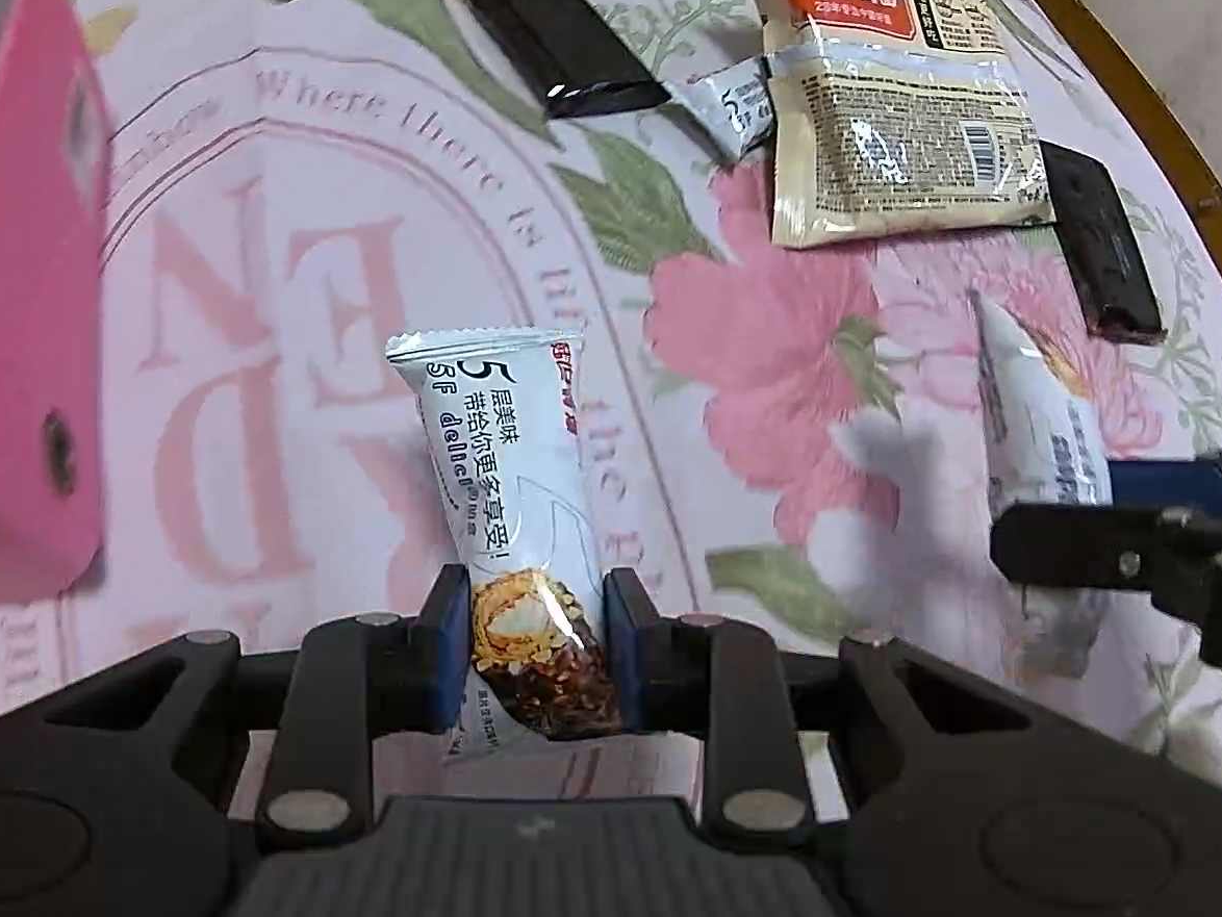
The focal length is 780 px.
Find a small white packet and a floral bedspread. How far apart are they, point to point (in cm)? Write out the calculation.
Small white packet: at (495, 393), depth ≈ 15.8 cm
Floral bedspread: at (339, 168), depth ≈ 28.8 cm
Gap across the image ≈ 11.4 cm
Depth gap = 28.8 - 15.8 = 13.0 cm
Distance = sqrt(gap across the image^2 + depth gap^2) = sqrt(11.4^2 + 13.0^2) = 17.3 cm
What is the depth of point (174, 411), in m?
0.240
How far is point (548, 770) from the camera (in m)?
0.196
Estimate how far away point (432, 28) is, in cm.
32.8
